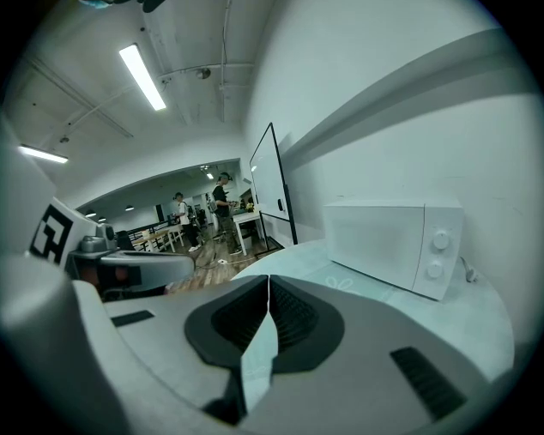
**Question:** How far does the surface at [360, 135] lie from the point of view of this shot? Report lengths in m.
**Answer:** 0.590

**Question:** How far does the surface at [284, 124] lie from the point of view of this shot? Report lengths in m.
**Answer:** 1.058

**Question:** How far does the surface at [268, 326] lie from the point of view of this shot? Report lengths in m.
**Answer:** 0.301

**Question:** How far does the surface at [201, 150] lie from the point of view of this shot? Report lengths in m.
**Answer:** 2.515

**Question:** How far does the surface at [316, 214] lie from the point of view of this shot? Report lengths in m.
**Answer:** 1.261

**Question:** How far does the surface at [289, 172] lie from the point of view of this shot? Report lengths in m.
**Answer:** 1.538

